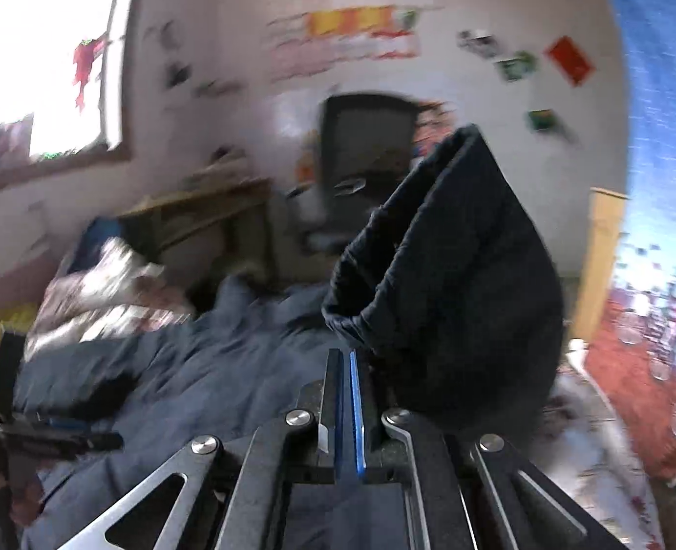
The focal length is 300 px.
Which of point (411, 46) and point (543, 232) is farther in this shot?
point (543, 232)

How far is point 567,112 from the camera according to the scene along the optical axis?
4.379 feet

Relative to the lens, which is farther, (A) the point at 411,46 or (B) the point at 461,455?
(A) the point at 411,46

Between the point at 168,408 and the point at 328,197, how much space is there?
82.0cm

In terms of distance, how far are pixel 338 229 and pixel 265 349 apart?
0.633 meters

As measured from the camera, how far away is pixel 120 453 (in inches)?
10.00

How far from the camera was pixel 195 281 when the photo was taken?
173.4 centimetres

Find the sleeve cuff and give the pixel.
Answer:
[446, 274]

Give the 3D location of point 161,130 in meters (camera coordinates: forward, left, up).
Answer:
(1.294, 0.964, 0.792)

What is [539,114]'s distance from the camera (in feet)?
4.504

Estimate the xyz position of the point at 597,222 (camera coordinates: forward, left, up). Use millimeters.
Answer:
(926, -1125, 238)

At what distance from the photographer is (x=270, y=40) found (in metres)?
1.527

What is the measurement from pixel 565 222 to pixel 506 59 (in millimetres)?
1162

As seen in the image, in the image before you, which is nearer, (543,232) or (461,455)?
(461,455)

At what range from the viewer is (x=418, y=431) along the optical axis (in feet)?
0.231

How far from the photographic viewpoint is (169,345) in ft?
1.636

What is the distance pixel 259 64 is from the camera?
5.275ft

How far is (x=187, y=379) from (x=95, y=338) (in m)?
0.293
